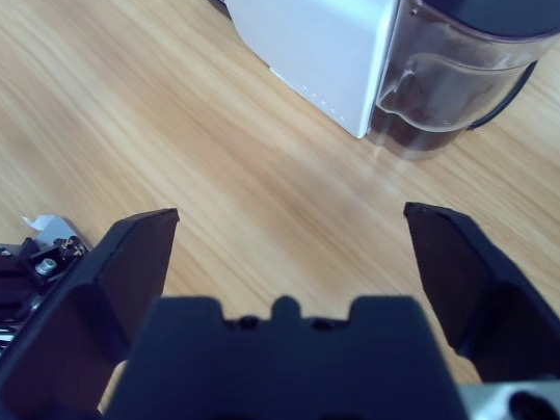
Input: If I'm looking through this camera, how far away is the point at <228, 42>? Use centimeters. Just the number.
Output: 35.4
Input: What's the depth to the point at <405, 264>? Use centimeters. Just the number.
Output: 28.0
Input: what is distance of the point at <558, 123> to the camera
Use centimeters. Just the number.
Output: 27.9
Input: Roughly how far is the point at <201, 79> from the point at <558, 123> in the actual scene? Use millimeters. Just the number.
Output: 357
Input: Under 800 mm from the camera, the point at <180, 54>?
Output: yes
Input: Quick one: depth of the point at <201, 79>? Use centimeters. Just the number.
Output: 35.0
